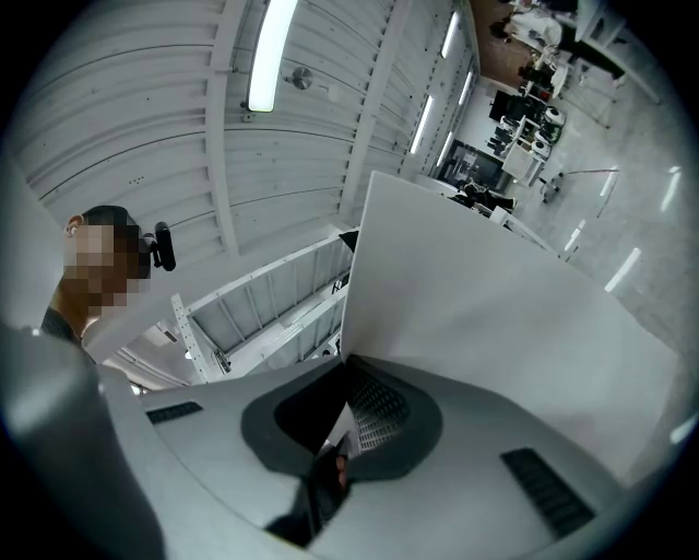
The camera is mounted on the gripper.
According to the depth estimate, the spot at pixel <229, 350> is 1.00 m from the camera.
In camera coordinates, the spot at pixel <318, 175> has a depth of 1.97 m.
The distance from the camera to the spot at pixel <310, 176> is 1.89 m.
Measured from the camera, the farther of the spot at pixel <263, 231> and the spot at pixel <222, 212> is the spot at pixel <263, 231>.
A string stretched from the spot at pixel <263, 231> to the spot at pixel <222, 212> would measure 0.62 m.
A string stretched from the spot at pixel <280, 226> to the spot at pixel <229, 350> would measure 1.54 m.
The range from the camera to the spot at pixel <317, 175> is 1.95 m.
